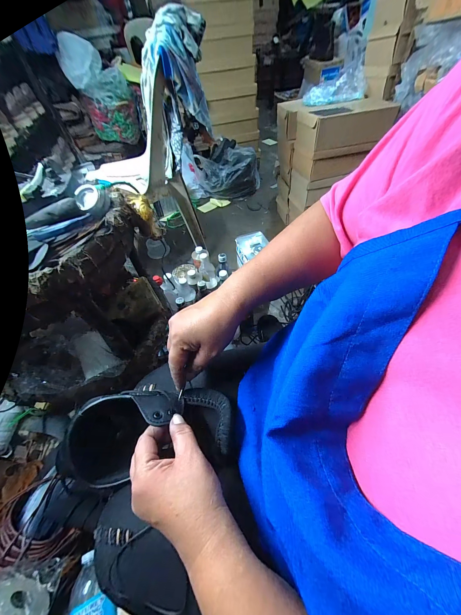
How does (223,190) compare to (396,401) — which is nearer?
(396,401)

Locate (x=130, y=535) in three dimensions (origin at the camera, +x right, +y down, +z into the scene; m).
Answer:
(-0.102, 0.234, 0.240)

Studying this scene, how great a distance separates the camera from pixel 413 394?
0.14 m

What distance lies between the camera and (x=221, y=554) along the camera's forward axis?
0.17m

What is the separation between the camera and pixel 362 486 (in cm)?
14.5

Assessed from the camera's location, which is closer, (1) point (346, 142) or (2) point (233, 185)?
(1) point (346, 142)

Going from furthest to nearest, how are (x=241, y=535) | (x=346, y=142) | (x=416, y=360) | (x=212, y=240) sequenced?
1. (x=212, y=240)
2. (x=346, y=142)
3. (x=241, y=535)
4. (x=416, y=360)

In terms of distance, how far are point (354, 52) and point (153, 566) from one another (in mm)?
2614

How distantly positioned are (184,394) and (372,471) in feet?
0.73

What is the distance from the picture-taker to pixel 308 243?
0.28 metres

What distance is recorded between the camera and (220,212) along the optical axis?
1.41 m

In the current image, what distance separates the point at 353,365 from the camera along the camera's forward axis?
150 mm

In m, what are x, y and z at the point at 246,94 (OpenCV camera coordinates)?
(0.097, -1.318, 1.449)

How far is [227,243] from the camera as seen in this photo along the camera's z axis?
1.18m

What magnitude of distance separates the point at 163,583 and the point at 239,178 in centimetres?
160.8

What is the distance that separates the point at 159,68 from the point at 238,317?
2.403 ft

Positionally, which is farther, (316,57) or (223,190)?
(316,57)

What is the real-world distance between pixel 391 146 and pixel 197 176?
4.743ft

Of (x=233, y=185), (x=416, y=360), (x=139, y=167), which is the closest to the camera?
(x=416, y=360)

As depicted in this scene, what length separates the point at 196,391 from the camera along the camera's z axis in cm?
31.2

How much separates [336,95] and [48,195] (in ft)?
4.00

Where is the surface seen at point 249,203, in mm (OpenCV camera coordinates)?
(120, -648, 1465)

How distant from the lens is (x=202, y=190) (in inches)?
58.30
